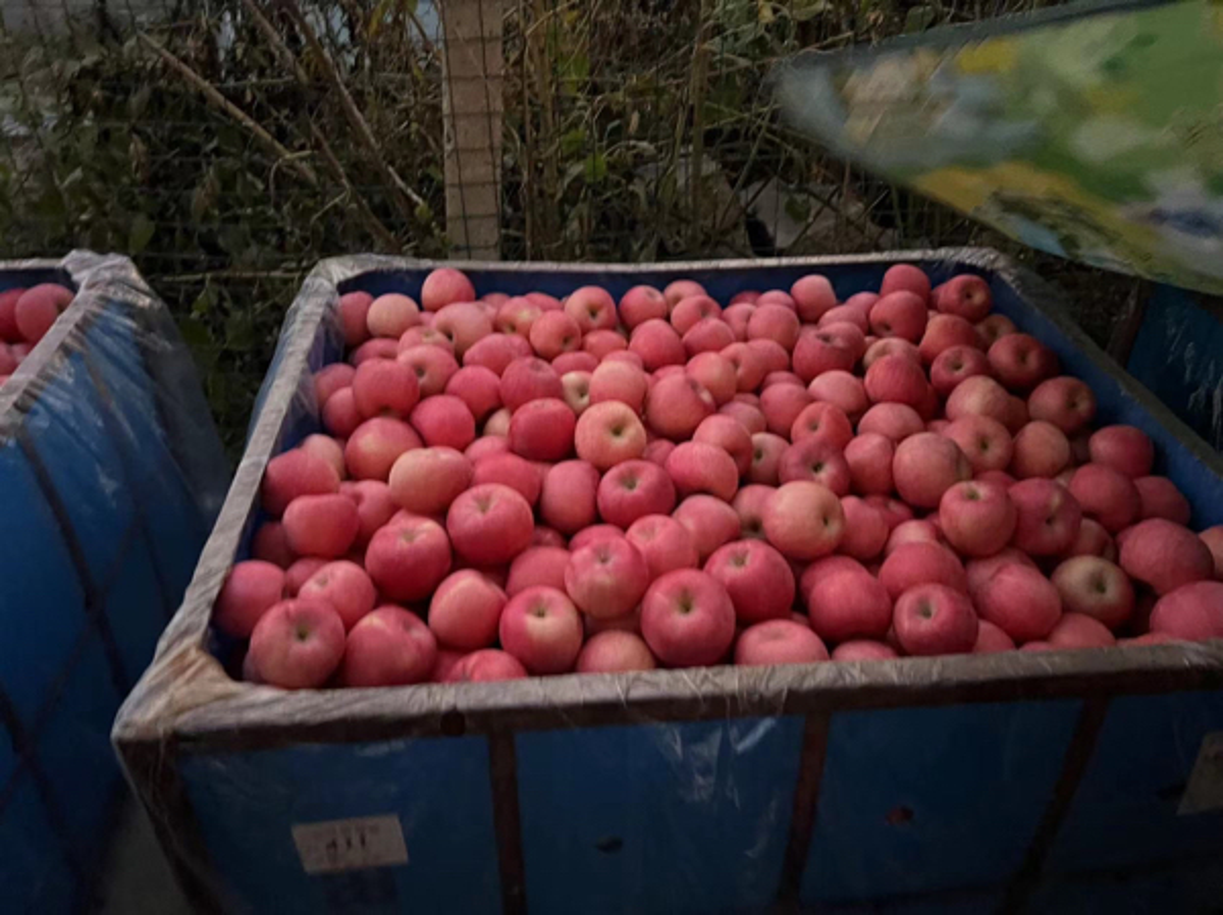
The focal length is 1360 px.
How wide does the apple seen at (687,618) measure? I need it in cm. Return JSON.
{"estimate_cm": 8.1}
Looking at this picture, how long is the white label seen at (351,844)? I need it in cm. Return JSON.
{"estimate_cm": 8.5}
